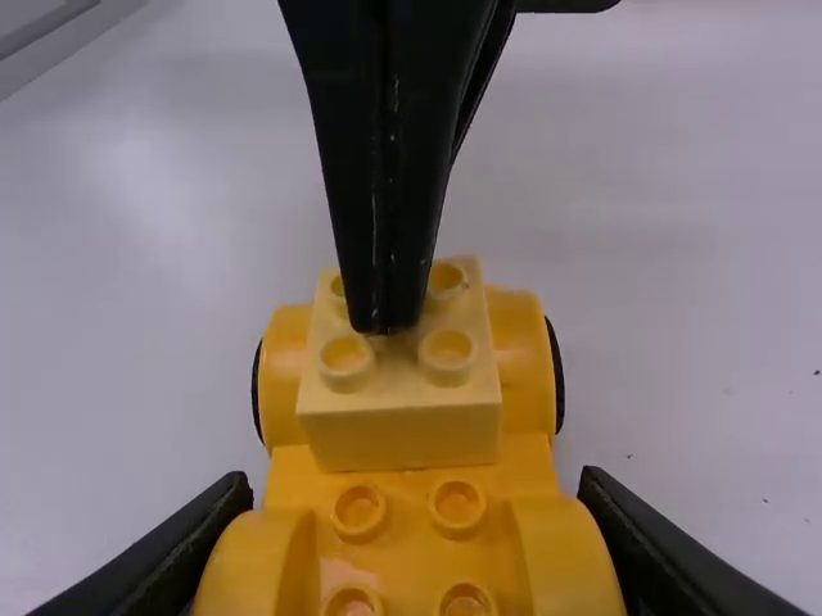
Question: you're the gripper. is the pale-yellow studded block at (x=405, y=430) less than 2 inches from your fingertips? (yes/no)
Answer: yes

